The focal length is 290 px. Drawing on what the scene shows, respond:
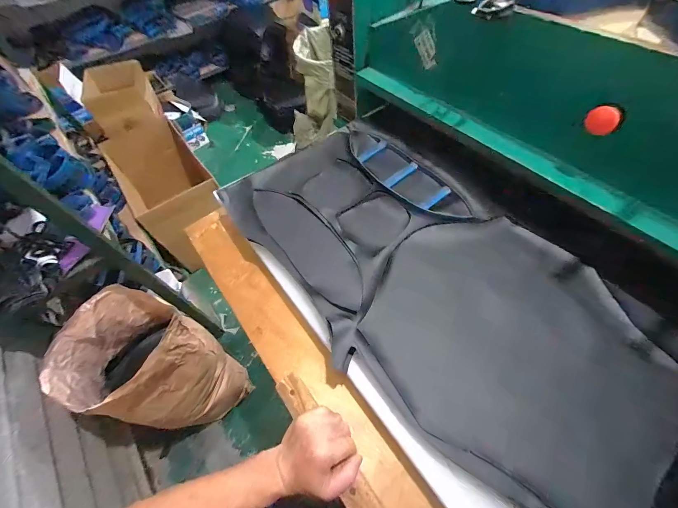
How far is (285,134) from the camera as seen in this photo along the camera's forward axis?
2602 mm

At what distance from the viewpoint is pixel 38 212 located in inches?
34.25

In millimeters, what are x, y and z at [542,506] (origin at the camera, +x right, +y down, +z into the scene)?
(254, 315, 367)

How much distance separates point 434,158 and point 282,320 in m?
0.475

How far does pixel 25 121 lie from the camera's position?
124.0 cm

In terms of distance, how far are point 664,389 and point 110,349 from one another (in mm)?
1402

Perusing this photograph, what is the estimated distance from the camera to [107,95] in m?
1.801

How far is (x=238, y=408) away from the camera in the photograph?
1.412 meters

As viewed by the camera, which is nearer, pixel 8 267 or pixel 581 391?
pixel 581 391

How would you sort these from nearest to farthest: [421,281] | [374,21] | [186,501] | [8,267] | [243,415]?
1. [186,501]
2. [421,281]
3. [374,21]
4. [8,267]
5. [243,415]

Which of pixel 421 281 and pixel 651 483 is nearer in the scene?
pixel 651 483

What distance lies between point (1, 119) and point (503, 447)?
203.8 cm

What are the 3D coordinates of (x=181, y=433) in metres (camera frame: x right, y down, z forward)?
(-0.690, 0.784, 1.290)

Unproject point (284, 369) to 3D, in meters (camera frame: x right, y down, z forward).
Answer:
(-0.097, 0.206, 0.526)

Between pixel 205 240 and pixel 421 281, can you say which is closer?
pixel 421 281

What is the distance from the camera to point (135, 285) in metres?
1.203

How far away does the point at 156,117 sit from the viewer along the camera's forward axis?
5.966ft

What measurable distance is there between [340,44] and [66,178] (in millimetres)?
967

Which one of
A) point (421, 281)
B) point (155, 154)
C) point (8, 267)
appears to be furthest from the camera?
point (155, 154)

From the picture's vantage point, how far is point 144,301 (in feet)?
3.493

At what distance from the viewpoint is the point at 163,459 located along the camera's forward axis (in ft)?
4.027

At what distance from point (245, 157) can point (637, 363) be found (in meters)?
2.730

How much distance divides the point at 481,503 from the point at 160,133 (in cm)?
227.0
